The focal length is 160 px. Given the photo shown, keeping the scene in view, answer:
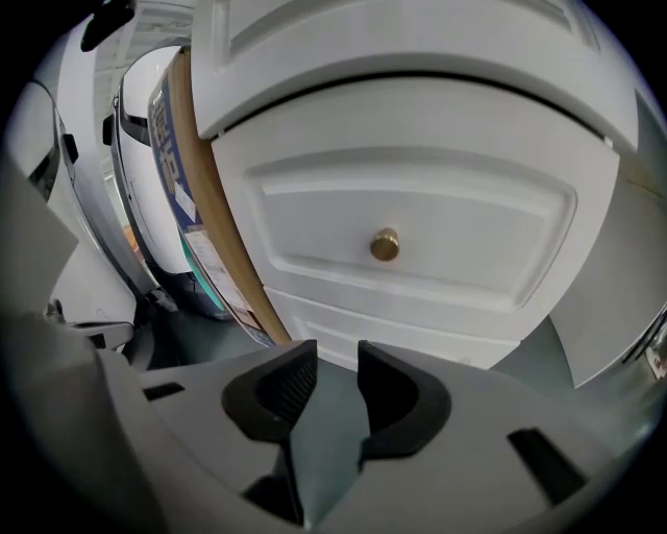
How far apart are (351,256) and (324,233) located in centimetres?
3.2

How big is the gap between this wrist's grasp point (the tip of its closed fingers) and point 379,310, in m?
0.086

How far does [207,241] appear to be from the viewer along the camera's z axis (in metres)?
0.203

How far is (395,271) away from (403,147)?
0.097 meters

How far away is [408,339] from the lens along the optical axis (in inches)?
7.27

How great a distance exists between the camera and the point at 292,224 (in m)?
0.149

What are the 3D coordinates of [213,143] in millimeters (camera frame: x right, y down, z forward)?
(-136, -136, 121)

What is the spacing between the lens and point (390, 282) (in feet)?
0.474

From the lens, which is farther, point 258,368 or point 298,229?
point 298,229

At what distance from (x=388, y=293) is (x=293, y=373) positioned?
0.369ft

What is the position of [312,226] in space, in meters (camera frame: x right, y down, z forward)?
(-0.022, -0.036, 0.142)

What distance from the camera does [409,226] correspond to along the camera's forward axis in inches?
4.25

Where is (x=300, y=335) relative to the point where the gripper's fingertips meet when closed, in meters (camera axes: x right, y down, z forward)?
(-0.068, 0.092, 0.205)

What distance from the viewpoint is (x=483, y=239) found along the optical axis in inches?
3.49

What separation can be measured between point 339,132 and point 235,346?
632mm

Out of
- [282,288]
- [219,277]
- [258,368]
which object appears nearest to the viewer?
[258,368]

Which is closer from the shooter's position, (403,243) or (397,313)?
(403,243)

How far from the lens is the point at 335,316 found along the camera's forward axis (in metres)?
0.215

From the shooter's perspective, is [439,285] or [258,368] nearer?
[258,368]

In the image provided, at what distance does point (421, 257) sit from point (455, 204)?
0.047 m

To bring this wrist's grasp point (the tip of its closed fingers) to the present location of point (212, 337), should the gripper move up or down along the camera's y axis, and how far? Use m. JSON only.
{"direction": "down", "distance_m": 0.219}

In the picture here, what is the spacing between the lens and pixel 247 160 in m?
0.122

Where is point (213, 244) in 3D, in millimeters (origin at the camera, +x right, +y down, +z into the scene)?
(-186, -33, 202)

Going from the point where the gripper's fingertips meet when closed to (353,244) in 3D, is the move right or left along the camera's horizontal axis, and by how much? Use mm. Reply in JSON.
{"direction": "right", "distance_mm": 22}

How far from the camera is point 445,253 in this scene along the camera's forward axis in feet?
0.353

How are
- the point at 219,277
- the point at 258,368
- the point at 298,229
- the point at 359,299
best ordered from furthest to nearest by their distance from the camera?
1. the point at 219,277
2. the point at 359,299
3. the point at 298,229
4. the point at 258,368

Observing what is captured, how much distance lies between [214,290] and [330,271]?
32.7 cm
